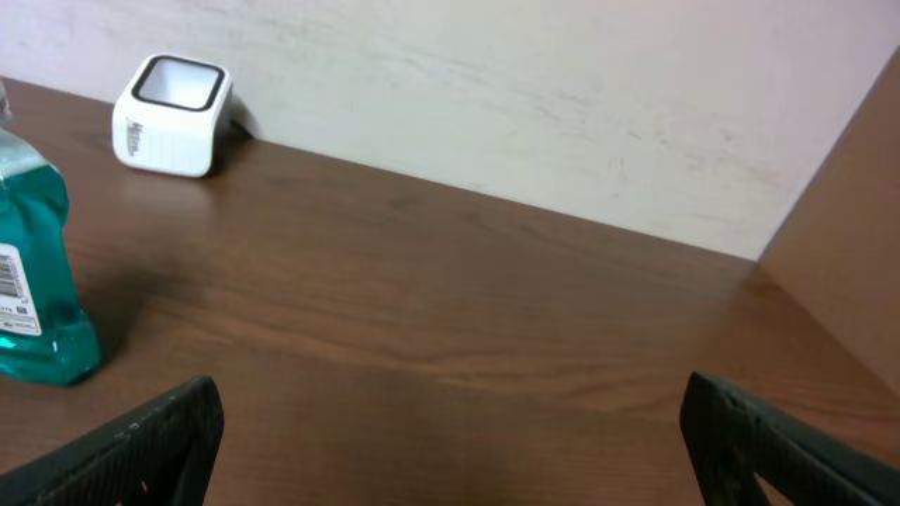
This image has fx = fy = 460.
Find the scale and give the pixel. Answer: This photo doesn't show any scale.
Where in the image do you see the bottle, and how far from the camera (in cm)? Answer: x=28, y=267, 20.0 centimeters
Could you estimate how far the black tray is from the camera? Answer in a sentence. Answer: No black tray in view, so I can't say.
